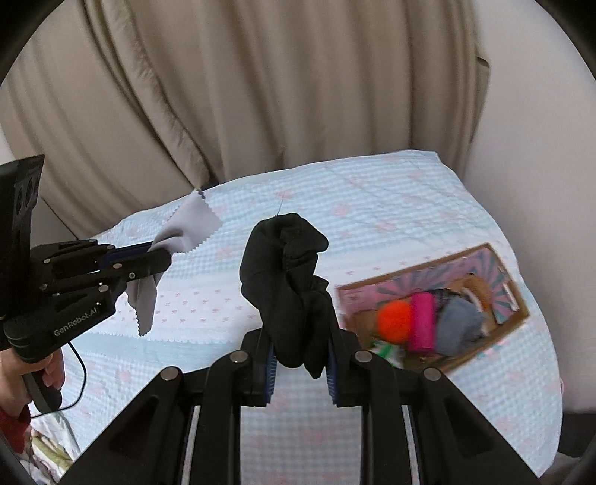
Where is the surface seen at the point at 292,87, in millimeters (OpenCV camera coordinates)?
(-19, -501, 553)

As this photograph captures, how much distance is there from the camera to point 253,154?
2.396ft

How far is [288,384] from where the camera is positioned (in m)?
0.346

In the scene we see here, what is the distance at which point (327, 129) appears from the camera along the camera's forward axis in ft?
2.241

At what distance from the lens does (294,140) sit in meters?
0.711

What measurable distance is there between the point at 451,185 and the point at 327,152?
440mm

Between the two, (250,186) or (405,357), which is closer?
(405,357)

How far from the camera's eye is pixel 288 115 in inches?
24.85

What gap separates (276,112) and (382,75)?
14.68 inches

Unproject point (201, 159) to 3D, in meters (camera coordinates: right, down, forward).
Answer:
(-0.357, -0.351, 0.732)

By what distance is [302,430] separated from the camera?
11.42 inches

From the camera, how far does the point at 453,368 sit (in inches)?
8.76

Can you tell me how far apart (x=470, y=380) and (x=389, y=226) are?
14.86 inches

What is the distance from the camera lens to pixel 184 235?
0.437 feet

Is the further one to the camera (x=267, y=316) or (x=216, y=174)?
(x=216, y=174)

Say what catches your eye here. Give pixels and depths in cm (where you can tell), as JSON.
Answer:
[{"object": "bundled black sock", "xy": [287, 269], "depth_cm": 10.8}, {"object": "cloth", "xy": [190, 228]}, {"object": "orange ball", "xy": [395, 317], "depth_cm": 32.3}, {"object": "pink roll", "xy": [423, 321], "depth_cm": 29.9}, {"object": "box", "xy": [481, 347], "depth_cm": 22.2}]

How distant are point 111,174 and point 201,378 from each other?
1.066 metres

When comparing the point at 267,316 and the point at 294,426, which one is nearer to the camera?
the point at 267,316
